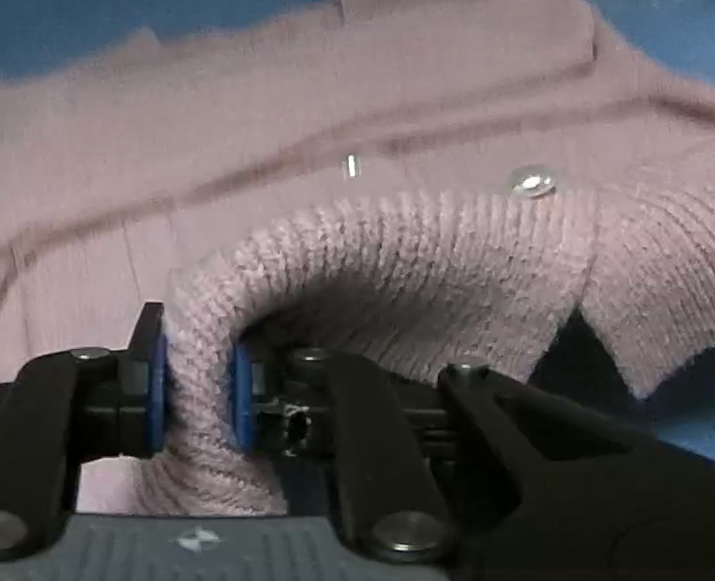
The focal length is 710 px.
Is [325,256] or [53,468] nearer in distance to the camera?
[53,468]

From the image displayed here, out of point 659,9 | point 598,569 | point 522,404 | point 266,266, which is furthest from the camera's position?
point 659,9

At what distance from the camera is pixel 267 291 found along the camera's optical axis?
0.132 meters

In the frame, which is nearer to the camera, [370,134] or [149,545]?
[149,545]

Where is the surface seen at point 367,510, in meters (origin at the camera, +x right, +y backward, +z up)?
(0.002, -0.071, -0.023)

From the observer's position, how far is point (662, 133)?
1.136 ft

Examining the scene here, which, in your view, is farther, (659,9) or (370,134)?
(659,9)

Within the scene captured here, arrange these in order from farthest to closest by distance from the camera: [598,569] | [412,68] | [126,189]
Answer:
[412,68], [126,189], [598,569]

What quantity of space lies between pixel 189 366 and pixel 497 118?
0.284 meters

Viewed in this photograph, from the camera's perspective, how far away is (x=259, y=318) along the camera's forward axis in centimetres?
13.5

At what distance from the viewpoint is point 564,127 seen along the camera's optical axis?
0.358 m

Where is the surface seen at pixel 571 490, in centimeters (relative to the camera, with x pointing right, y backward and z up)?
(2.4, -7.3, -2.2)

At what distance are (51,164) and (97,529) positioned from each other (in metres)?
0.320

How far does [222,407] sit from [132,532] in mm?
60

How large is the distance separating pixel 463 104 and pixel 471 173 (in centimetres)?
6.1

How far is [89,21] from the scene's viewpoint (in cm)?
55.1

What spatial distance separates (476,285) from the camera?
157 mm

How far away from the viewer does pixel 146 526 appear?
65 millimetres

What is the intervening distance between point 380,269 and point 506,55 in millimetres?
290

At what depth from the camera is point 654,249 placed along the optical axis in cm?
16.1

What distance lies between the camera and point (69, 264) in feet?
0.996

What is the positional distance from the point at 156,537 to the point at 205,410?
0.060m

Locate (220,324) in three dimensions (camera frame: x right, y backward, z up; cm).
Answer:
(-2.4, -12.6, -0.6)
